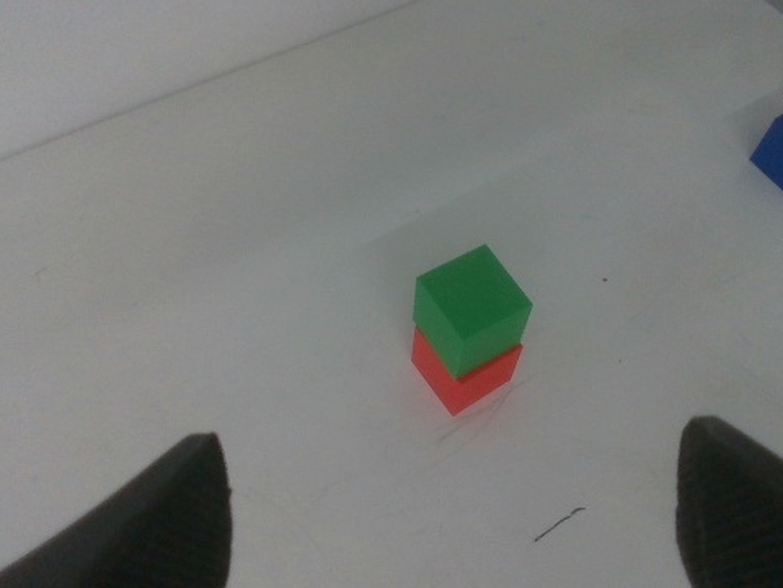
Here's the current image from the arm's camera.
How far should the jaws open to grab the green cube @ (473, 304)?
6.4 cm.
